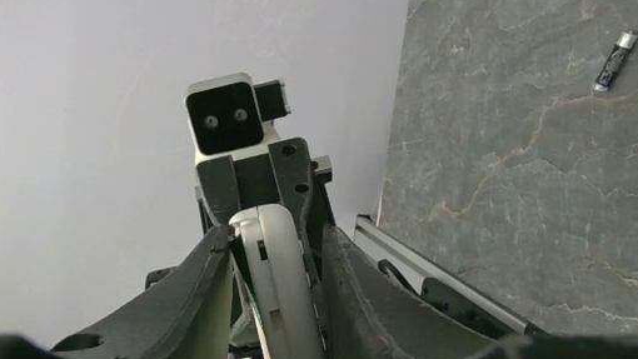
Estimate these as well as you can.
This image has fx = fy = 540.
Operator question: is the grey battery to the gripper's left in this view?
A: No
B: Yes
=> A: No
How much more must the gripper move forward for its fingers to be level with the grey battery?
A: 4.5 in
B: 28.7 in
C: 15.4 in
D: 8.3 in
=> D: 8.3 in
